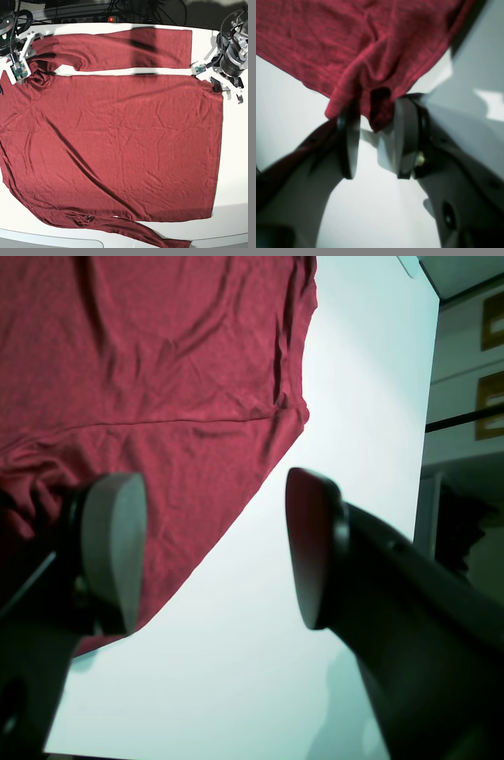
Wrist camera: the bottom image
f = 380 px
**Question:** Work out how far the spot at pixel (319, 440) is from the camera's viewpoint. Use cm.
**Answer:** Close to 44.3 cm.

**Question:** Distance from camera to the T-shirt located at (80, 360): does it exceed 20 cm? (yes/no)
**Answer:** yes

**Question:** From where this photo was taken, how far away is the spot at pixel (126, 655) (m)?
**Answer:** 0.255 m from the camera.

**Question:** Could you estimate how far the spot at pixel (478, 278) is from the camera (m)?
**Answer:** It's roughly 0.703 m from the lens.

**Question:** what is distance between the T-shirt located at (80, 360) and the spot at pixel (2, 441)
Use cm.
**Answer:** Roughly 7.7 cm.

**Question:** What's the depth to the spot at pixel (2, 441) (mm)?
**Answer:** It's roughly 208 mm from the lens.

